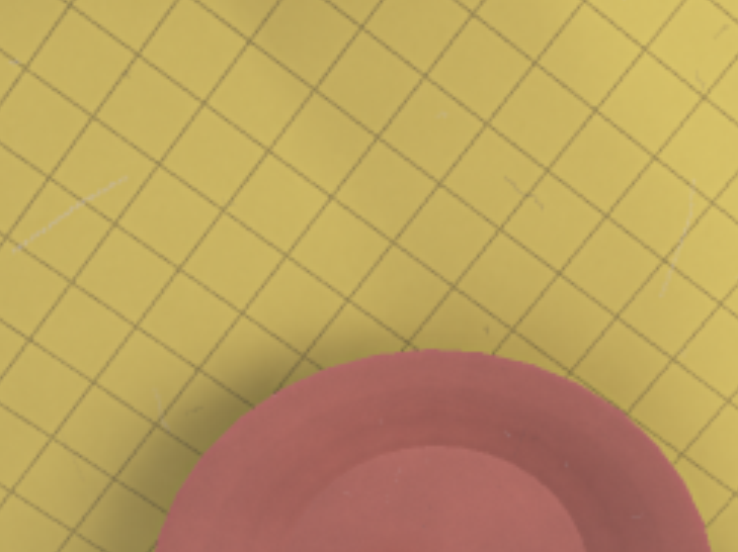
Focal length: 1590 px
From this vantage point, how far off is the point at (642, 232) in cm?
=> The range from the camera to the point at (642, 232) is 46.1 cm.
Estimate the distance between the camera and the plate near (417, 504). I need it in cm.
=> The distance from the camera to the plate near (417, 504) is 48.4 cm.
Please tell me the depth of the point at (37, 40) as seen from the camera. I need it in cm.
=> The point at (37, 40) is at a depth of 45.4 cm.
